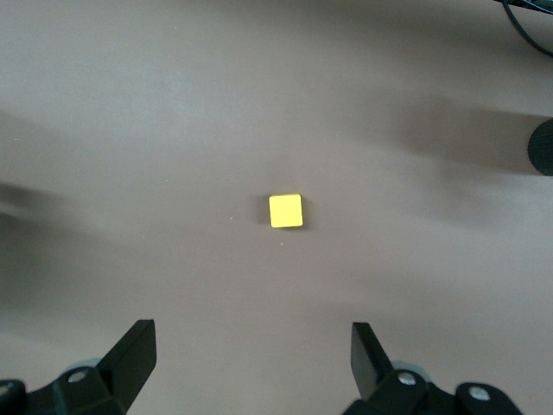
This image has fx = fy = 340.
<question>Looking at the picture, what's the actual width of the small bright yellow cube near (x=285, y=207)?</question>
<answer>roughly 5 cm</answer>
